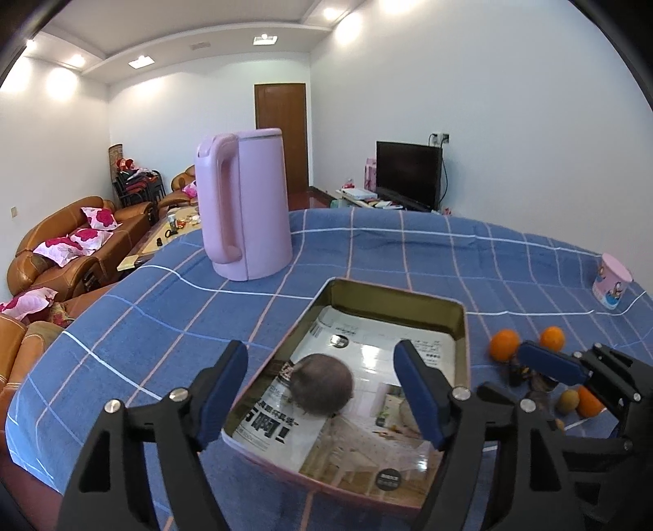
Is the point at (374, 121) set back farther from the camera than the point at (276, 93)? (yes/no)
no
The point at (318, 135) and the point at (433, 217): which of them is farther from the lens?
point at (318, 135)
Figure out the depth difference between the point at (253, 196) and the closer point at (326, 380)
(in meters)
0.15
